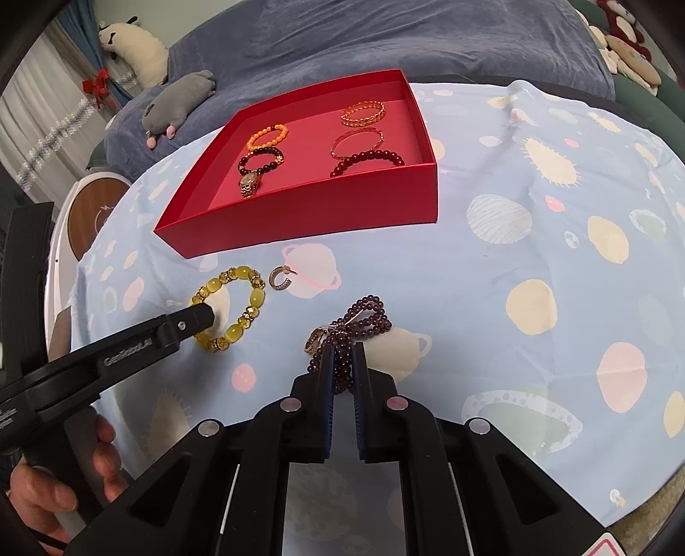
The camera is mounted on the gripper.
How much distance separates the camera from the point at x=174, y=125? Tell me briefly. Along the camera's viewing axis, the point at x=174, y=125 is 78.9 cm out.
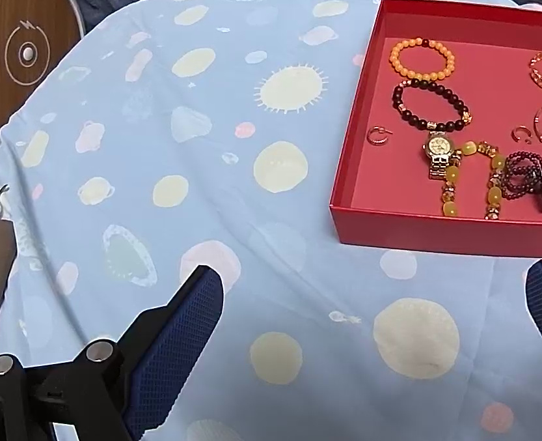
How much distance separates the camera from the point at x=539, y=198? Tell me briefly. Along the camera's viewing axis, the point at x=539, y=198 is 24.2 cm out.
